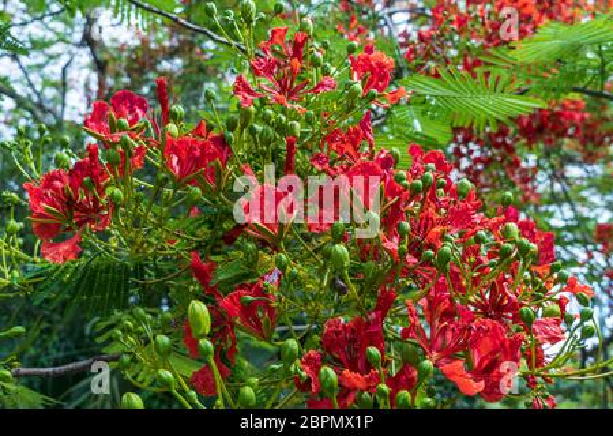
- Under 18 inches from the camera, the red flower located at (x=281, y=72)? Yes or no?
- No.
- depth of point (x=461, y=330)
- 34.4 inches.
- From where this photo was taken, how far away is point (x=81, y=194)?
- 38.0 inches.
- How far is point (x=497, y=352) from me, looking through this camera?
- 33.9 inches.
